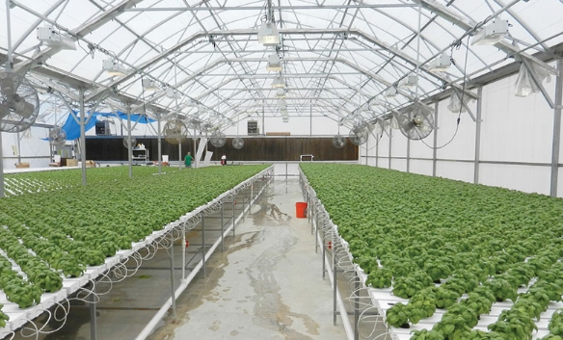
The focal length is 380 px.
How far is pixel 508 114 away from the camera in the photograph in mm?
11974

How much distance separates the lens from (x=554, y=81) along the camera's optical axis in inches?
382

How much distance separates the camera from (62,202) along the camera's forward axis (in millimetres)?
7314

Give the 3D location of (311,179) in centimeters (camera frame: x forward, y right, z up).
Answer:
(1273, 99, -31)

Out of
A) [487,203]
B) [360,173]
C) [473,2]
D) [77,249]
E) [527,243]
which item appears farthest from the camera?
[360,173]

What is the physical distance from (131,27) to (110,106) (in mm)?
9646

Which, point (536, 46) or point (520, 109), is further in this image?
point (520, 109)

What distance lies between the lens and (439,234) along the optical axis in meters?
4.76

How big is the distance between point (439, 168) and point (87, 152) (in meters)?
30.1

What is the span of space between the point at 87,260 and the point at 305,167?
61.8 ft

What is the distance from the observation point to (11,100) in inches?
188

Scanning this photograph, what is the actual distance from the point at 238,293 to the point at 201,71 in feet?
45.3

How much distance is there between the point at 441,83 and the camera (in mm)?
15598

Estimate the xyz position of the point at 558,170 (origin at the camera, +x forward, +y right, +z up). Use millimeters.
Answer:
(9575, 6742, 10)

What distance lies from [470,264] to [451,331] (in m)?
1.55

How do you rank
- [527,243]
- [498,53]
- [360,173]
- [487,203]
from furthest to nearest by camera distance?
[360,173], [498,53], [487,203], [527,243]

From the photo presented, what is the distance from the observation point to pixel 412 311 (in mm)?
2478

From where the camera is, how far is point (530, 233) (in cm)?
501

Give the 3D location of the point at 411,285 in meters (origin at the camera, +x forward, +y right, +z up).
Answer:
(2.96, 0.98, -0.87)

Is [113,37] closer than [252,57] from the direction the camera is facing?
Yes

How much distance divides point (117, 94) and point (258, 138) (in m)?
18.2

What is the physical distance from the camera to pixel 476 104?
1384 centimetres

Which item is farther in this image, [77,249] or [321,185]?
[321,185]
